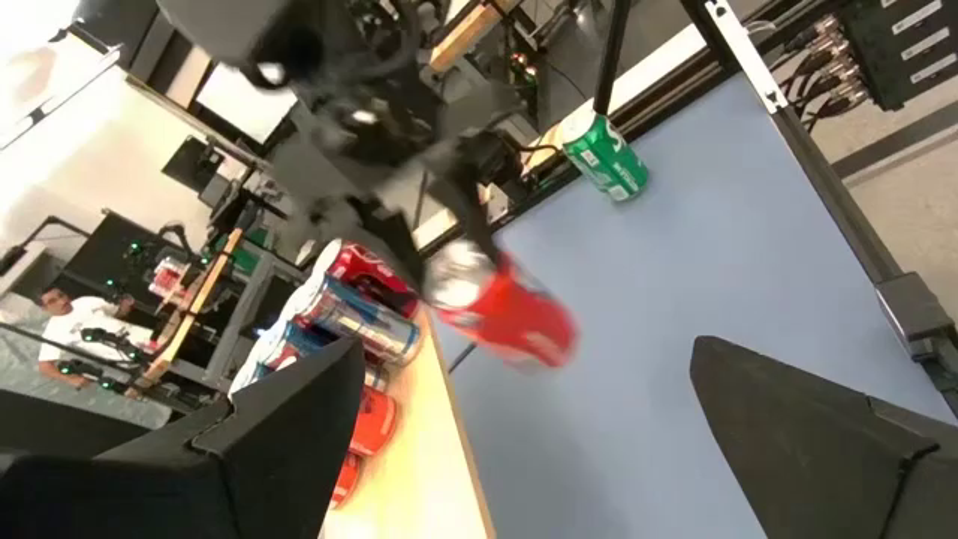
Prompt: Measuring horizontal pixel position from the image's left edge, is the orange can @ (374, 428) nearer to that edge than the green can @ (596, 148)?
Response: Yes.

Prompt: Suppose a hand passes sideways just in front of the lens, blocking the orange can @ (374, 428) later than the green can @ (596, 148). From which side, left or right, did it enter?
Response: Right.

